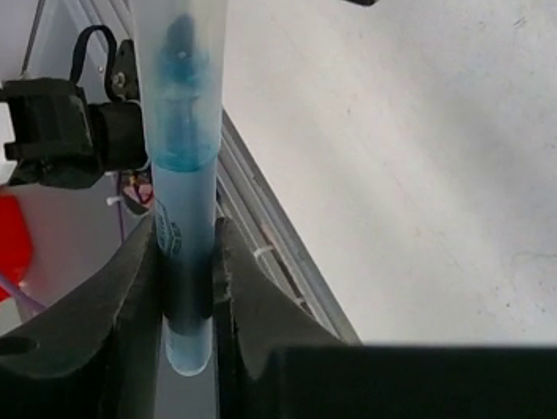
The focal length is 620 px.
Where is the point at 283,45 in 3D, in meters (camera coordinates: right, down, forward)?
(0.003, -0.115, 0.426)

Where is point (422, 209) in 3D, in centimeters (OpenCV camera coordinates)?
(8.0, -0.1, 36.0)

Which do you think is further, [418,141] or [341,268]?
[341,268]

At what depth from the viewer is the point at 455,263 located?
34.8 cm

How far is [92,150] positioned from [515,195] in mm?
327

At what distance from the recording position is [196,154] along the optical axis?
0.10 meters

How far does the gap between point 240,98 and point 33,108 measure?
0.16 meters

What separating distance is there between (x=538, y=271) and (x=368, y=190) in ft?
0.36

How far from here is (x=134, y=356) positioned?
3.35 inches

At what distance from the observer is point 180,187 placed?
10.2 cm

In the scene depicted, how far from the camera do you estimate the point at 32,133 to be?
1.506 ft

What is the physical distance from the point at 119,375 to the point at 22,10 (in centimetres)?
79.7

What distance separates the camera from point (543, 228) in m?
0.31

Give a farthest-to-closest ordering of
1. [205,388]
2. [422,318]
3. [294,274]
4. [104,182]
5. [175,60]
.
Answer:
[104,182] → [205,388] → [294,274] → [422,318] → [175,60]

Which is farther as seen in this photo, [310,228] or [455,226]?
[310,228]

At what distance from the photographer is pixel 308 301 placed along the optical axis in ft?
1.49

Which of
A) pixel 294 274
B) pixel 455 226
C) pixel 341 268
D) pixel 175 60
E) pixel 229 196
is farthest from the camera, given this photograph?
pixel 229 196

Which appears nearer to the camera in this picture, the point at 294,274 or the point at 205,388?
the point at 294,274

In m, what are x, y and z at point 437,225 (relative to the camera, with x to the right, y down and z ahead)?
(0.087, 0.008, 0.354)

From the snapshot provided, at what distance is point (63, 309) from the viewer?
0.09 m

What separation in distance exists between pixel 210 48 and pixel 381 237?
0.32m

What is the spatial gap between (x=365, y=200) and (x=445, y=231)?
58 millimetres

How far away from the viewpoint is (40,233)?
845 millimetres
